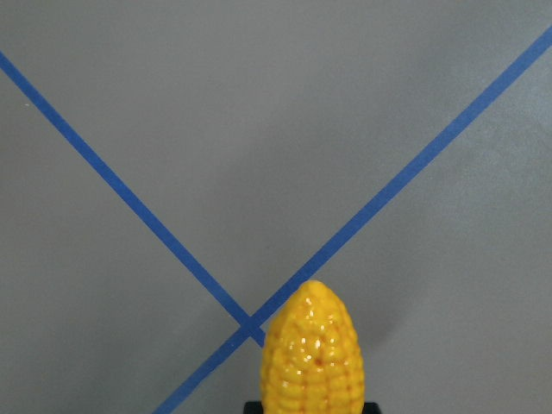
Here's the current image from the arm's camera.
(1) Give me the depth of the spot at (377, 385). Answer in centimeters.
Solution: 29.1
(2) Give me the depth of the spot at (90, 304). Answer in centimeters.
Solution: 32.2
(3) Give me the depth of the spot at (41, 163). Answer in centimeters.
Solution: 33.1
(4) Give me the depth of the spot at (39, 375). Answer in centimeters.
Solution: 32.6
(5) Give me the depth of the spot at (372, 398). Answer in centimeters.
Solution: 29.2
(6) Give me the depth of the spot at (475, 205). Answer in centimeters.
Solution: 28.6
